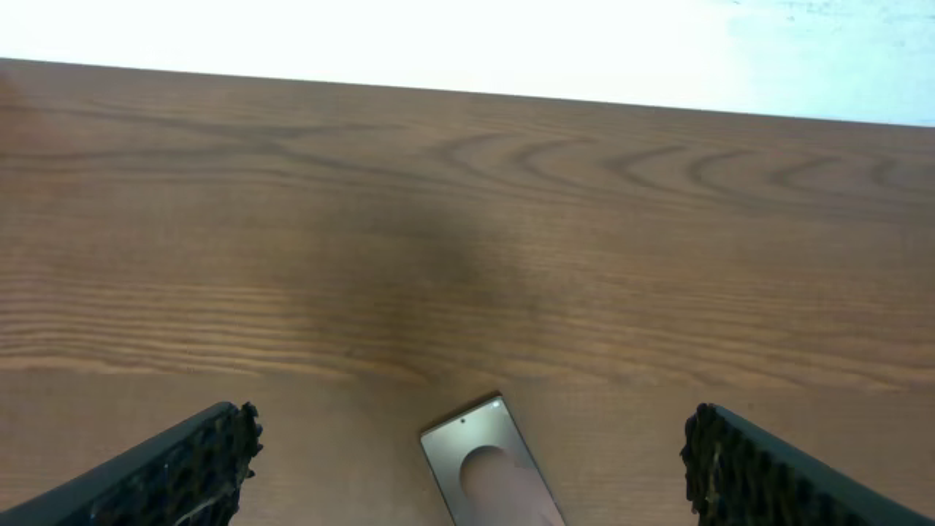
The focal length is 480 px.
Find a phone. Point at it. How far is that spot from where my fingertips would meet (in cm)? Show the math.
Where the fingertips would meet: at (466, 431), depth: about 9.5 cm
Phone: at (491, 484), depth: about 36.3 cm
Ahead = object depth - fingertip depth = 36.3 - 9.5 = 26.8 cm
Right of the fingertips: about 1.7 cm
Down from the fingertips: about 13.6 cm
Distance = sqrt(ahead^2 + right^2 + down^2) = sqrt(26.8^2 + 1.7^2 + 13.6^2) = 30.1 cm
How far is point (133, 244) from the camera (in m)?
0.442
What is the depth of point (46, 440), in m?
0.358
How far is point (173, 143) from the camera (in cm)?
50.2
